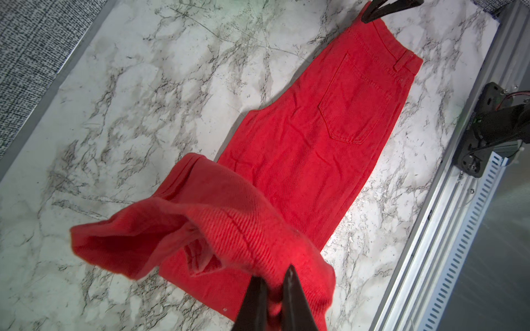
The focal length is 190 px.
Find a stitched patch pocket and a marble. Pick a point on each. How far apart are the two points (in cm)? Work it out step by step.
Stitched patch pocket: pixel (352, 106), depth ≈ 36.4 cm
Marble: pixel (179, 66), depth ≈ 33.6 cm
Difference in the image plane ≈ 33.2 cm
Depth difference = 36.4 - 33.6 = 2.8 cm
Total distance = √(difference in the image plane² + depth difference²) = √(33.2² + 2.8²) = 33.3 cm
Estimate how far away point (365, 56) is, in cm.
36.4
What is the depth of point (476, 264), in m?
0.409
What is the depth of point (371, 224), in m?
0.377
